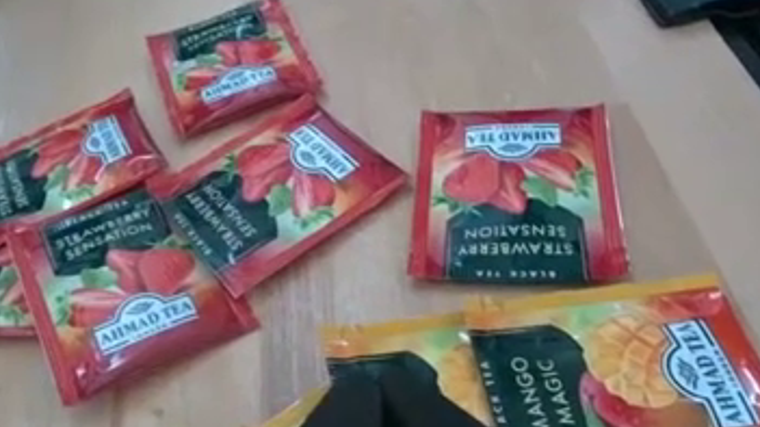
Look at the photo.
Query: After a horizontal flip of the picture, would the red strawberry packet at (234, 66) sit further to the left or right than the red tea packet at (518, 211)?
Result: right
Query: Would a small pan to the left move the red tea packet at (518, 211) closer to the edge of the picture?
Result: yes
Query: Which side of the image has the red strawberry packet at (234, 66) in it, right or left?
Result: left
